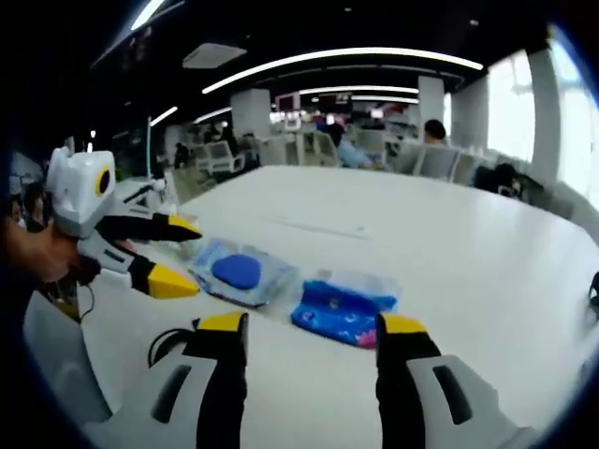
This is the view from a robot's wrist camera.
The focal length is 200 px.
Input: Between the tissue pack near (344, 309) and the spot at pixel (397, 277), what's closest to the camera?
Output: The tissue pack near (344, 309).
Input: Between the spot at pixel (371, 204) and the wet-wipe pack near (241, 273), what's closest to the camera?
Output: The wet-wipe pack near (241, 273).
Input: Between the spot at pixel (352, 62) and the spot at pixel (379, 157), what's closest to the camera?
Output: The spot at pixel (379, 157).
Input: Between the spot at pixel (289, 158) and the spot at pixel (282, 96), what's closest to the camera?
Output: The spot at pixel (282, 96).
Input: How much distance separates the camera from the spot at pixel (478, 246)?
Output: 34.6 cm.
